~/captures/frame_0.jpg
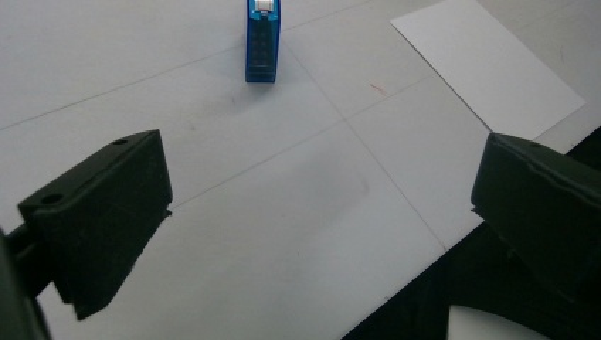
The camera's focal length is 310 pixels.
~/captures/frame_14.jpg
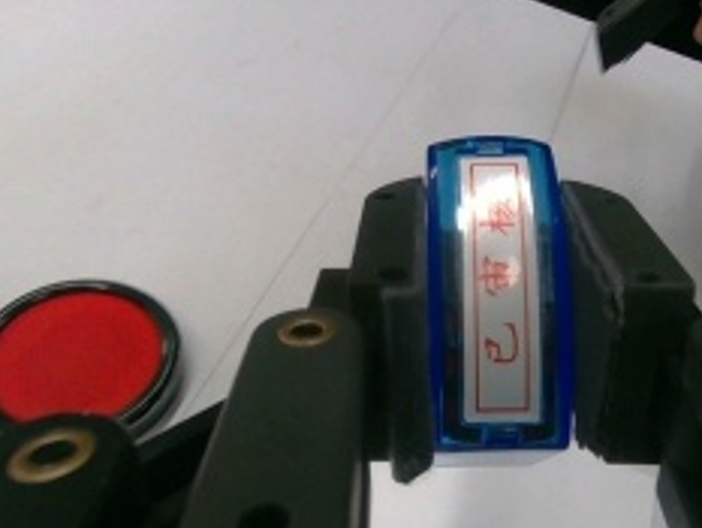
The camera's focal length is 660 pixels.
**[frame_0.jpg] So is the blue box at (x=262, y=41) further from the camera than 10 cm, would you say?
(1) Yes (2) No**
1

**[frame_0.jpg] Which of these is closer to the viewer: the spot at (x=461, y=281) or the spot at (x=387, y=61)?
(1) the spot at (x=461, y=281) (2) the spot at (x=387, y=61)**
1

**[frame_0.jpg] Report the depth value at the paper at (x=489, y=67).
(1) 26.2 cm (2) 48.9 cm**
1

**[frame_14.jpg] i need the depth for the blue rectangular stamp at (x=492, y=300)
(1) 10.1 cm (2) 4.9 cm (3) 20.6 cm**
1

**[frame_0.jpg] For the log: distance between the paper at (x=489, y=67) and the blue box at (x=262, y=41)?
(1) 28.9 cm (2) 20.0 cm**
2

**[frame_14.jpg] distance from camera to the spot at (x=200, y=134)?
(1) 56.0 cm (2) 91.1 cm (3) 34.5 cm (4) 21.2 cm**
3

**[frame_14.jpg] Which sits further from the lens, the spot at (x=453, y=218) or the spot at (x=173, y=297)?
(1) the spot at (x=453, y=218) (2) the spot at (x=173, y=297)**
2

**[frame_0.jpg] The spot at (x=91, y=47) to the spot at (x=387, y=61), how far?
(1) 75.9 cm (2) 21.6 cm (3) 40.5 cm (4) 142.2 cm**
2

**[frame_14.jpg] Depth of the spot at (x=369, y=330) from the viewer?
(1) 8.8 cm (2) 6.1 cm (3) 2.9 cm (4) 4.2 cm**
1

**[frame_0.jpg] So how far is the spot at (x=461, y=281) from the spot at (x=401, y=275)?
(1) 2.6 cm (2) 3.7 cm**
2

